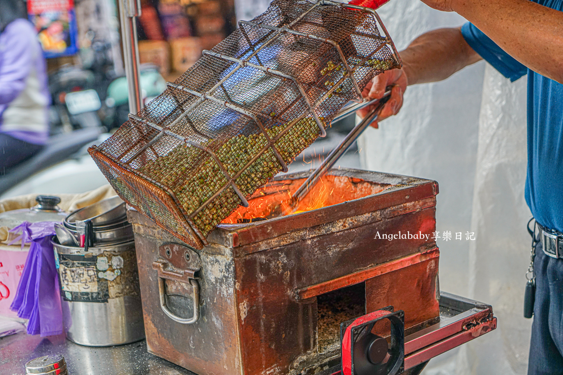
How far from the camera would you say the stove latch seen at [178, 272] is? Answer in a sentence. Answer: The depth of the stove latch seen at [178, 272] is 132.8 centimetres.
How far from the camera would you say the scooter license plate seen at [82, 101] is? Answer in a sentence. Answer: The depth of the scooter license plate seen at [82, 101] is 459.3 centimetres.
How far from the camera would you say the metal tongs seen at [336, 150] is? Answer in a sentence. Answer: The depth of the metal tongs seen at [336, 150] is 151.2 centimetres.
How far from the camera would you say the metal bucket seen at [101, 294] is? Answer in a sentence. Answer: The depth of the metal bucket seen at [101, 294] is 149.2 centimetres.
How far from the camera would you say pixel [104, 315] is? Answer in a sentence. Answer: The depth of pixel [104, 315] is 149.8 centimetres.
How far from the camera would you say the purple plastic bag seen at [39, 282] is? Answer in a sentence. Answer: The depth of the purple plastic bag seen at [39, 282] is 155.4 centimetres.
